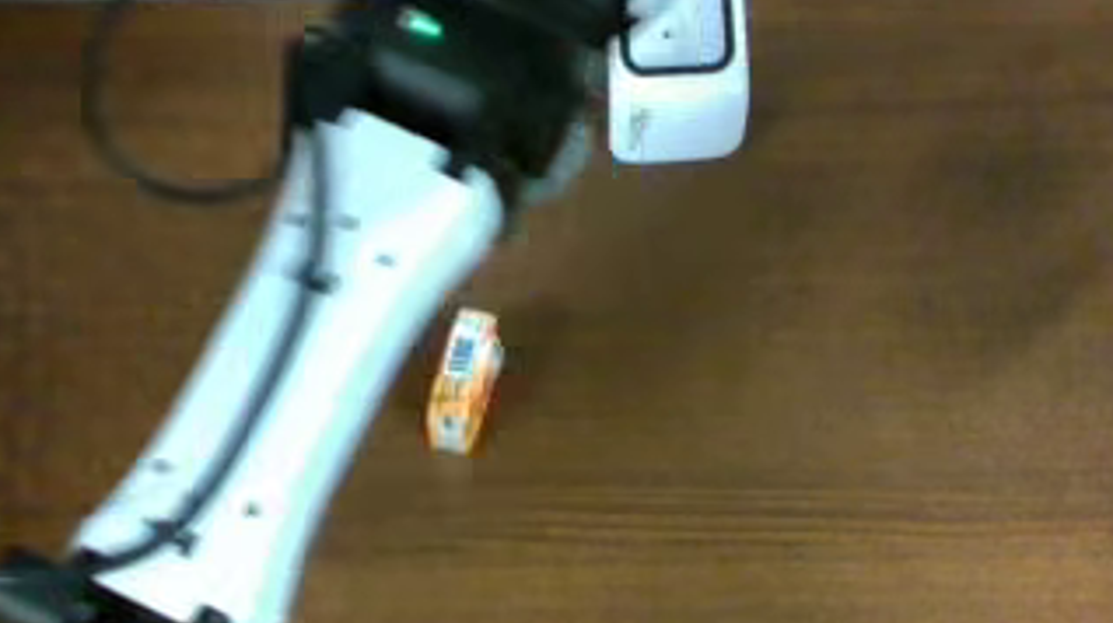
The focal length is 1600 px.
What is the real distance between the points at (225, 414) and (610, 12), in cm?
22.7
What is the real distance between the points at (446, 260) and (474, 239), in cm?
1.4
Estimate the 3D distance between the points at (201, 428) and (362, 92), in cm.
12.5
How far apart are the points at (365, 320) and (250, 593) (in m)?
0.095
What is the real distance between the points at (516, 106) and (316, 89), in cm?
20.2
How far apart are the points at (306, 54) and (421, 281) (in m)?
0.217
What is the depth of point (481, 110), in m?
0.529
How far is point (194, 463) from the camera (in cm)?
51.2
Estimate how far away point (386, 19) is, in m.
0.540
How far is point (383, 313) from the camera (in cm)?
52.0
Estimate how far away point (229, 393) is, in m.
0.517
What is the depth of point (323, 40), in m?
0.700
